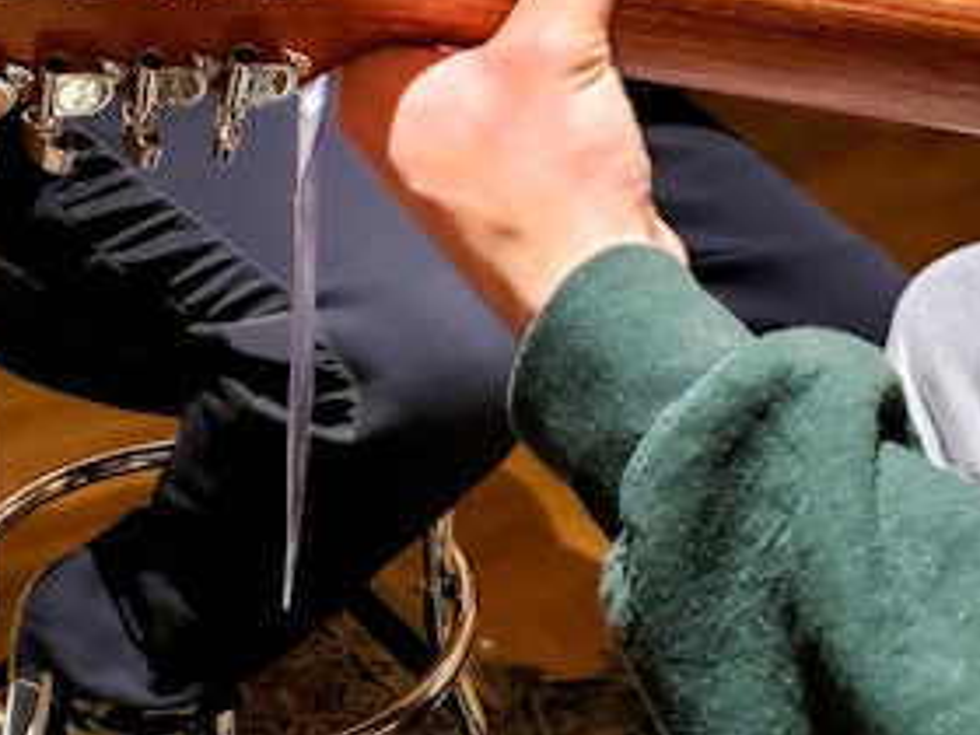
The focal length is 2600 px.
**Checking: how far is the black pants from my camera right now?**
1.24 m

